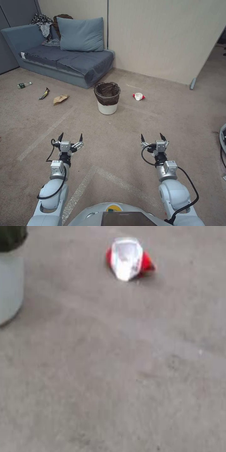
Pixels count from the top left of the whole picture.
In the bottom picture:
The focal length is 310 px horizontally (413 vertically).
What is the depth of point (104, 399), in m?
0.536
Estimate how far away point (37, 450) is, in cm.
45.3
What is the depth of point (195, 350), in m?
0.653
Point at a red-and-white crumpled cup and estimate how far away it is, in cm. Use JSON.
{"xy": [127, 259], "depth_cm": 86.5}
